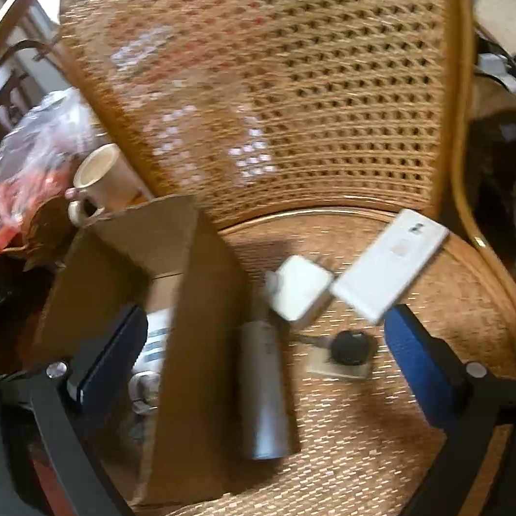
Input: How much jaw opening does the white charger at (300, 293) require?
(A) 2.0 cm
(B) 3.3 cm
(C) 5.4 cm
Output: C
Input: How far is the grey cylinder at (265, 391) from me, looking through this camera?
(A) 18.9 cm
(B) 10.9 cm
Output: A
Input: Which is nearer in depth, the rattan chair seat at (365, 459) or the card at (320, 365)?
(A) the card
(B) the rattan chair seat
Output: B
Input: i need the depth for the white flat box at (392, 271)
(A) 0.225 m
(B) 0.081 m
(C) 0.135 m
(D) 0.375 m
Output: A
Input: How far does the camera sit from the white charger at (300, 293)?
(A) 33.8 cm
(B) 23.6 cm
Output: B
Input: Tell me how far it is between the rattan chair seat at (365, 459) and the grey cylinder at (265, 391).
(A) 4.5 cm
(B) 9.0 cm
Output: B
